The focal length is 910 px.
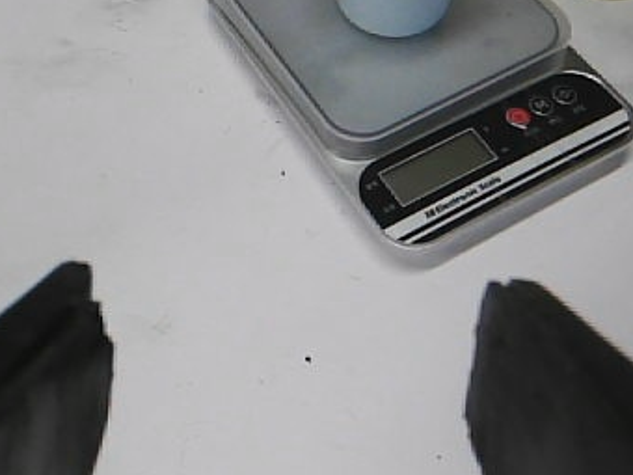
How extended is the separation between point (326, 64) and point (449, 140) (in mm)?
69

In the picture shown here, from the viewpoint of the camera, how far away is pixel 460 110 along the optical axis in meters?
0.43

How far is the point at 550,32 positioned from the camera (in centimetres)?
45.0

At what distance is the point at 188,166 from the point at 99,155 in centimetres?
4.5

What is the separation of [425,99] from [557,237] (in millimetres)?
89

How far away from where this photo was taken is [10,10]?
0.50 metres

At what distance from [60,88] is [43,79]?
1.2 centimetres

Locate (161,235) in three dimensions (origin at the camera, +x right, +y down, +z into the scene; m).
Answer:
(-0.072, -0.001, 0.428)

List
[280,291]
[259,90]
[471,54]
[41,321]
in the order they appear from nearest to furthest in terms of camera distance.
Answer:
1. [41,321]
2. [280,291]
3. [471,54]
4. [259,90]

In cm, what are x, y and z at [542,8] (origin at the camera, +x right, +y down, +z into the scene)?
(11.5, -11.6, 45.7)

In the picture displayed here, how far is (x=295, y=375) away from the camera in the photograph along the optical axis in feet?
1.29

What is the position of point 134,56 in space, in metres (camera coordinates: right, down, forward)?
(-0.098, -0.097, 0.483)

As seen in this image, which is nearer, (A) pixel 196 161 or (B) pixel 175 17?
(A) pixel 196 161

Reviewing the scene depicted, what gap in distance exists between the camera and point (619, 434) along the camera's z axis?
0.09m

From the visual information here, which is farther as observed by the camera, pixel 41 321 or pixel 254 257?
pixel 254 257

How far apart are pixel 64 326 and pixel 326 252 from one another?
324 mm

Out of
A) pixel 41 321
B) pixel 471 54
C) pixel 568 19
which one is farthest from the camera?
pixel 568 19

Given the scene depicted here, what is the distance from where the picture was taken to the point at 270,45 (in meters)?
0.44

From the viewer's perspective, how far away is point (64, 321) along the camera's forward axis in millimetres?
102

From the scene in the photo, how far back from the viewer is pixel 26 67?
1.570 feet

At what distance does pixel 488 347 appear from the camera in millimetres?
116

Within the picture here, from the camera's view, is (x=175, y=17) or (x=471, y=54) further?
(x=175, y=17)

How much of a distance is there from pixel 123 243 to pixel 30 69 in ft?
0.40
